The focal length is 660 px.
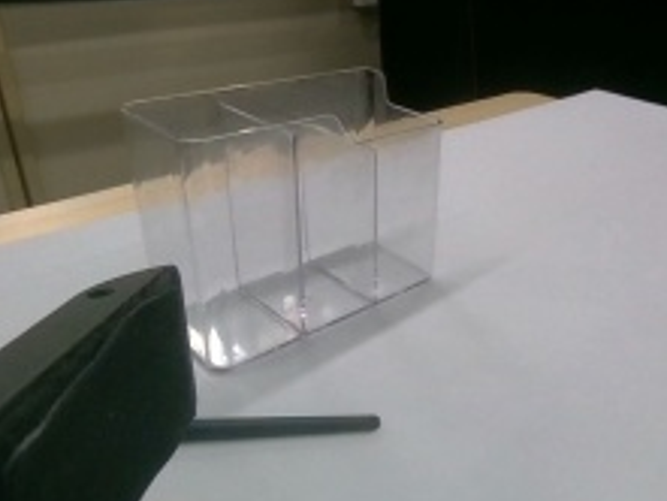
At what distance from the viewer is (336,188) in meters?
0.278

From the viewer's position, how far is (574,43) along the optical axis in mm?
1397

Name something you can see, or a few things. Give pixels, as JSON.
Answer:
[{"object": "clear plastic holder", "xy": [279, 206]}]

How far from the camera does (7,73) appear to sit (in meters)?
1.412

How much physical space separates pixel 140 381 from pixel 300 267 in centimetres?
20.0

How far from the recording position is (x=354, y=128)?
0.334 meters

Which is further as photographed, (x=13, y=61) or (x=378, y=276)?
(x=13, y=61)

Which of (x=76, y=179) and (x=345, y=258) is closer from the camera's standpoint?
(x=345, y=258)

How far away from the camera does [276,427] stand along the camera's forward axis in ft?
0.818

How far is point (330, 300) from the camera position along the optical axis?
0.991ft

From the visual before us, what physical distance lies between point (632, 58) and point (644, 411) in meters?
1.247

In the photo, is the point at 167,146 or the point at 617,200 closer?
the point at 167,146

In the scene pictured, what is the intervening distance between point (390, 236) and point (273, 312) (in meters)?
0.067

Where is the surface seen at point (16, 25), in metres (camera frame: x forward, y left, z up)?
(1.395, 0.609, 0.443)

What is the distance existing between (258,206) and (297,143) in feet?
0.094

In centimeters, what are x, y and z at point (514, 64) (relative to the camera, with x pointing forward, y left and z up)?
(154.8, -44.5, 45.6)

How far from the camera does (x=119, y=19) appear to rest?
4.969 ft

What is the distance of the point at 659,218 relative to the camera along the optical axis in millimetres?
404
